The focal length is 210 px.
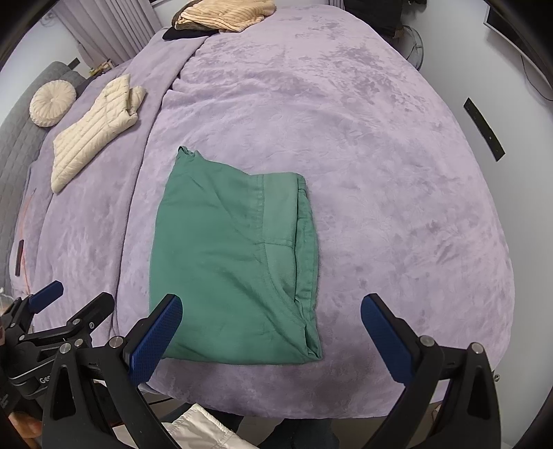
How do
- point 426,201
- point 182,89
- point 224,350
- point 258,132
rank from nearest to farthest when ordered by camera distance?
1. point 224,350
2. point 426,201
3. point 258,132
4. point 182,89

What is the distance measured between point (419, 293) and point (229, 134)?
1.488 feet

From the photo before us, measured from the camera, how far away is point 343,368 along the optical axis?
0.241m

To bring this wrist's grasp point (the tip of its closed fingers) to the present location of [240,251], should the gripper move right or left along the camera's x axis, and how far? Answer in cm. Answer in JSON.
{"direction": "left", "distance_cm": 4.2}

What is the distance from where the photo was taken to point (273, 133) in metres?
0.389

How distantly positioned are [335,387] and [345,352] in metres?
0.056

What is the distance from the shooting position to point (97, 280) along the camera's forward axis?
0.338m

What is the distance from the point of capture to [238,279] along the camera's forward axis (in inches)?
10.36

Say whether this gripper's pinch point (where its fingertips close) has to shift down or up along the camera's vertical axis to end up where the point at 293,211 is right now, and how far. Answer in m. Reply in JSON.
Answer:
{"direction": "up", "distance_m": 0.069}

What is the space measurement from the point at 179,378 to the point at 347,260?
327 millimetres

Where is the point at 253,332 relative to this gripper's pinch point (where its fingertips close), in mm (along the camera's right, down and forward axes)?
(-24, 86, 120)

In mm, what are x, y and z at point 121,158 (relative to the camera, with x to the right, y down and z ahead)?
(-389, -201, 426)

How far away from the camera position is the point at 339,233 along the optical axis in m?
0.311

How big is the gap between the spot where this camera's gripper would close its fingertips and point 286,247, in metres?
0.143

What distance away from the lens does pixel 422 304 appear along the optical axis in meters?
0.243

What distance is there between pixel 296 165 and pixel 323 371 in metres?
0.336

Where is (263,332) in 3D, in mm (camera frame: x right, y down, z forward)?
(-9, 122, 249)

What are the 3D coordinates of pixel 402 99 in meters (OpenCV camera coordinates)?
(0.308, -0.320, 0.351)

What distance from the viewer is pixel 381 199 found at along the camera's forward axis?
0.314m

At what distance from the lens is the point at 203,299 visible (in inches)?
10.34

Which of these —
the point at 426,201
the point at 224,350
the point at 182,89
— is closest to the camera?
the point at 224,350

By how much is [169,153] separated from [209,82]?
11.20 inches

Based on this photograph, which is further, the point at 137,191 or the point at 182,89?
the point at 182,89

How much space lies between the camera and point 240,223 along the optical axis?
0.291 m

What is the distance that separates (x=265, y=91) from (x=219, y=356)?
21.10 inches

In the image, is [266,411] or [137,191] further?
[137,191]

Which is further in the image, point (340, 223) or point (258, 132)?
point (258, 132)
